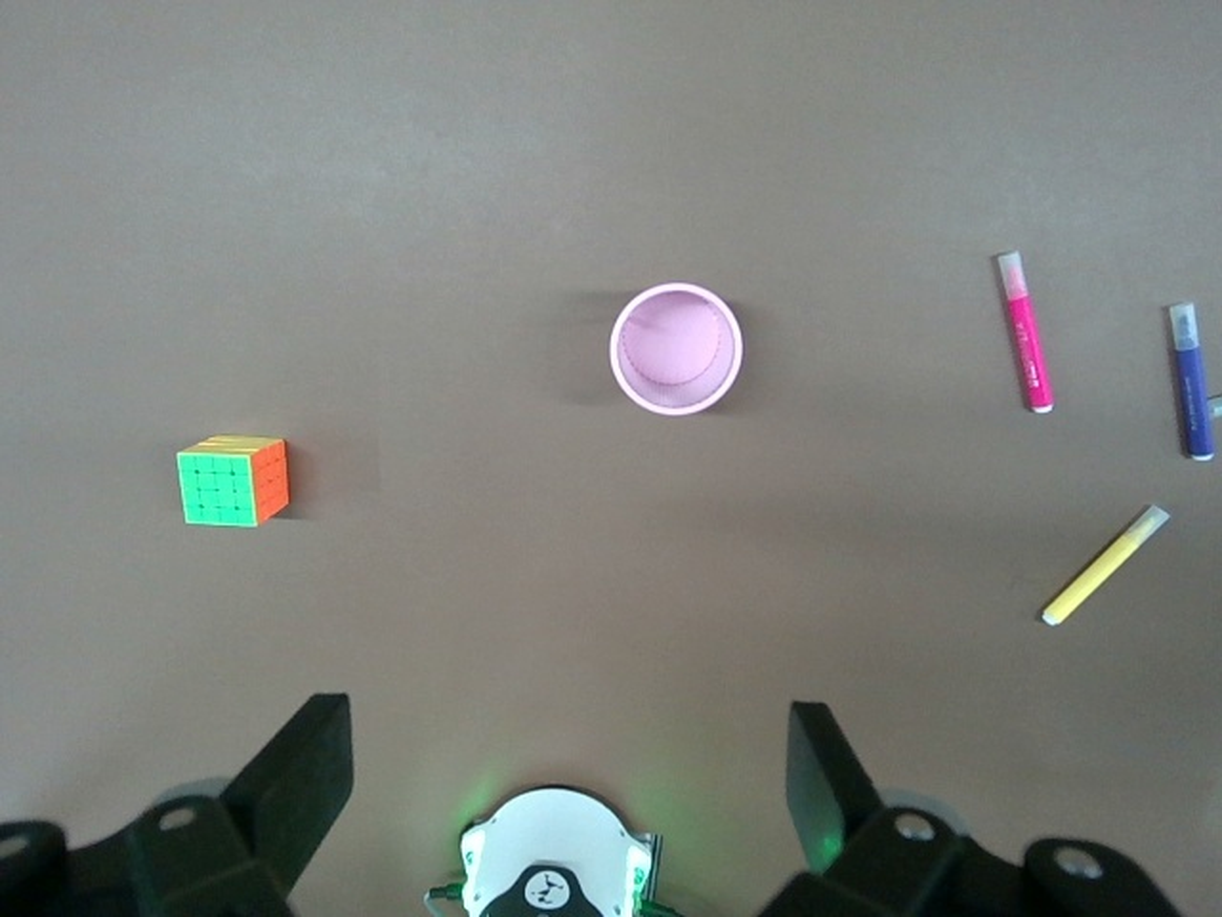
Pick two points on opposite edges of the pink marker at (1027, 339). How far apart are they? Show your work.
Actual size ≈ 12.8 cm
Opposite edges: (1010, 253), (1042, 410)
Apparent size = √((1042 − 1010)² + (410 − 253)²) = 160 px
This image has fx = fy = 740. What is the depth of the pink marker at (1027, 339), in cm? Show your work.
Distance = focal length × actual size / apparent size = 740 × 12.8 / 160 = 59.2 cm
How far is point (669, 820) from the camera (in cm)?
71.9
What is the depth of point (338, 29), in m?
0.548
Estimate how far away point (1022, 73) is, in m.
0.538
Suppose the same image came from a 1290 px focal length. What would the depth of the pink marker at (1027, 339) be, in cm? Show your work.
Distance = focal length × actual size / apparent size = 1290 × 12.8 / 160 = 103.2 cm
